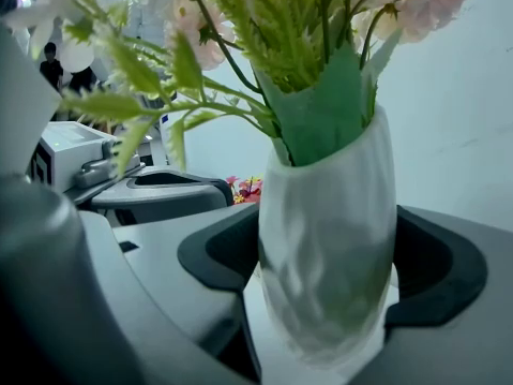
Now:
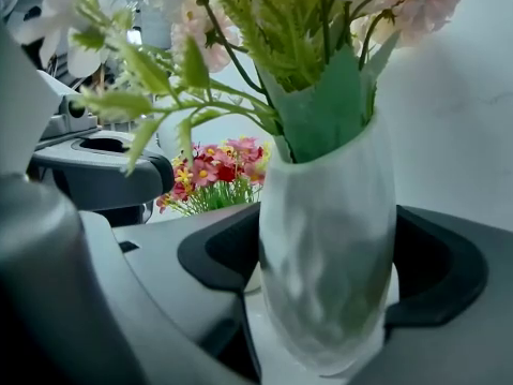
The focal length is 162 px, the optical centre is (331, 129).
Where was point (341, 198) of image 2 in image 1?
moved
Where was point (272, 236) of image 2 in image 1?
on the gripper
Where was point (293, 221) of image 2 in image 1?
on the gripper
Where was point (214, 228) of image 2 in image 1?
on the gripper
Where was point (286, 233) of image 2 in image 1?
on the gripper
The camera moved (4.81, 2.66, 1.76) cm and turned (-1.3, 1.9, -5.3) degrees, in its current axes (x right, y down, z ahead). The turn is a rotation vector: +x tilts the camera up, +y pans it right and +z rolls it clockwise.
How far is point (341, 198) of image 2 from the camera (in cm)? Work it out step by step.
In image 1: it moved, so can't triangulate
Depth by eye ~ 5.3 cm
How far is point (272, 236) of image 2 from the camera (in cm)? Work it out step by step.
In image 1: it moves with the camera, so can't triangulate
Depth by eye ~ 5.5 cm
